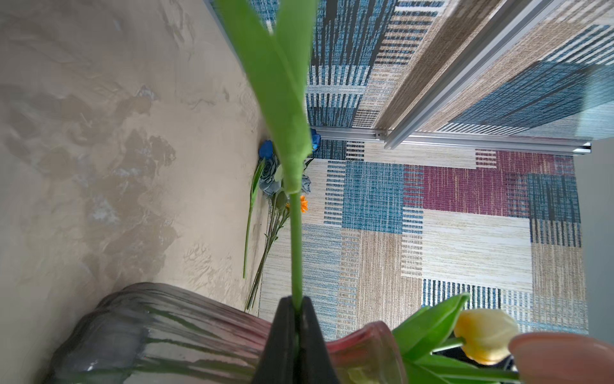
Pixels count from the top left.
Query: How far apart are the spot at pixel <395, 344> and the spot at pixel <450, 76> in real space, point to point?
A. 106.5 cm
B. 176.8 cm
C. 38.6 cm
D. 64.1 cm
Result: C
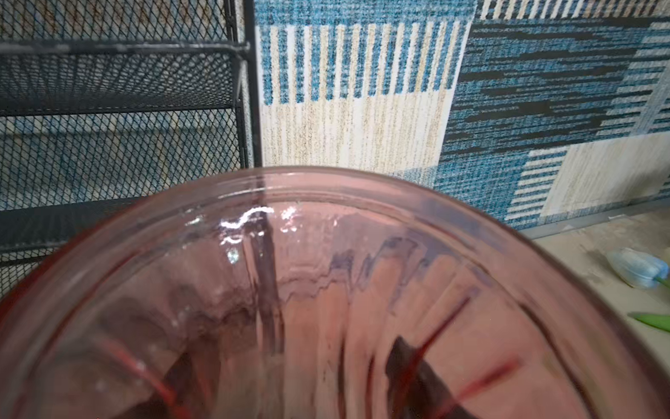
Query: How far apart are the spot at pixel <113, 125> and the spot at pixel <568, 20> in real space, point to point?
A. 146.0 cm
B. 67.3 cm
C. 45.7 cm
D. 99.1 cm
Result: C
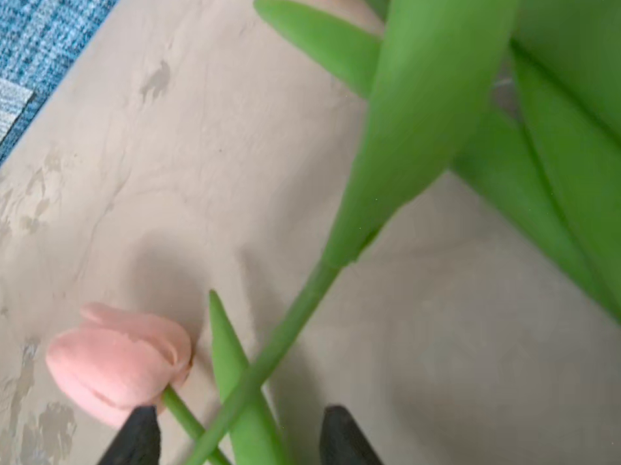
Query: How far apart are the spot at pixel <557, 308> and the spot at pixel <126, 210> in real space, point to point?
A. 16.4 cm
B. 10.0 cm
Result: A
